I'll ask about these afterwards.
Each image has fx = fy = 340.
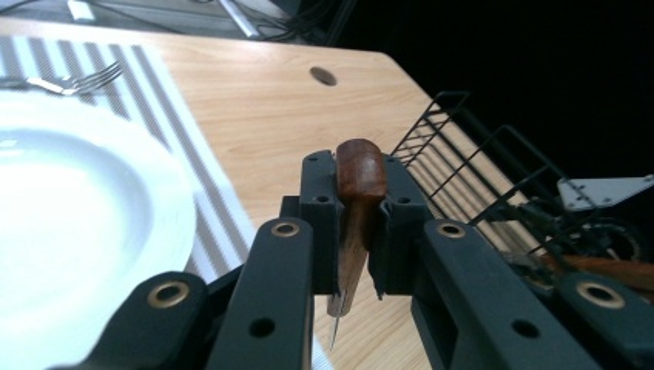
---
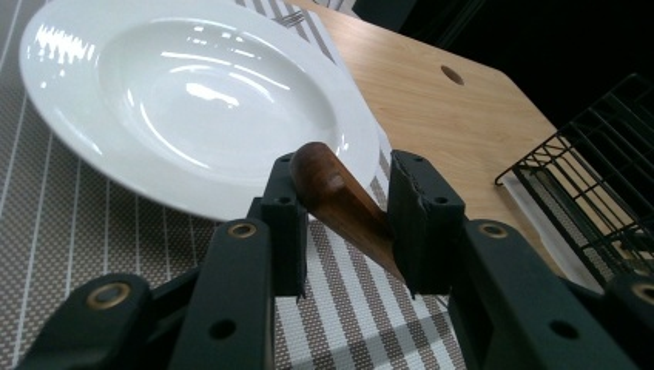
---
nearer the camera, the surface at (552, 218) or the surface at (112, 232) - The surface at (112, 232).
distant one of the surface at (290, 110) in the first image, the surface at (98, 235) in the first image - The surface at (290, 110) in the first image.
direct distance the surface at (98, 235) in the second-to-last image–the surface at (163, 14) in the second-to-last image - 173.3 centimeters.
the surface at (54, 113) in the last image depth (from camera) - 14.3 centimeters.
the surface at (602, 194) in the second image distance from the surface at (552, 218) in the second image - 28.0 centimeters.
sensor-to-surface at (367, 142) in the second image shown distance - 24.2 centimeters.
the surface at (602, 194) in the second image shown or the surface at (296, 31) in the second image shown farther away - The surface at (602, 194) in the second image shown.
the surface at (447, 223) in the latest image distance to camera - 8.0 centimeters.
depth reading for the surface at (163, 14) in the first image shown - 160.3 centimeters.
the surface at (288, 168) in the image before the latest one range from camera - 36.7 centimeters.
